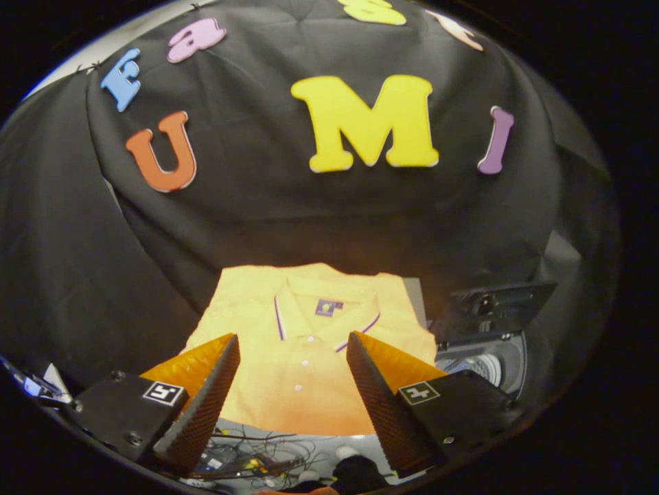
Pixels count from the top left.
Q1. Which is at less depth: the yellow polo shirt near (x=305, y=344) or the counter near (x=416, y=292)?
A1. The yellow polo shirt.

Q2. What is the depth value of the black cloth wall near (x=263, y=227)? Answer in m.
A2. About 0.679 metres.

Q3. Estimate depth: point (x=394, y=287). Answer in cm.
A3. About 36.9 centimetres.

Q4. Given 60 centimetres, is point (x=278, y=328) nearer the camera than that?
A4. Yes.

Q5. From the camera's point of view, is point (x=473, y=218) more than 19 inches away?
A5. Yes.

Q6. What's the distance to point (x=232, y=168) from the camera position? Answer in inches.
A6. About 21.2 inches.

